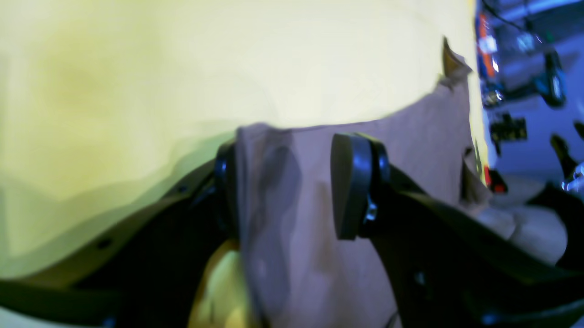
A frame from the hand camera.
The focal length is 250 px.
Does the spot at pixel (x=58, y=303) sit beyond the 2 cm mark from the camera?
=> Yes
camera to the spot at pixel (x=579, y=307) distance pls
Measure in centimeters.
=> I'd say 4.0 cm.
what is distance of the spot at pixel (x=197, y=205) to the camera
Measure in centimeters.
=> I'd estimate 8.2 cm.
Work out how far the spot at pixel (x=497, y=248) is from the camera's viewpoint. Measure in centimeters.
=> The spot at pixel (x=497, y=248) sits about 5.5 cm away.
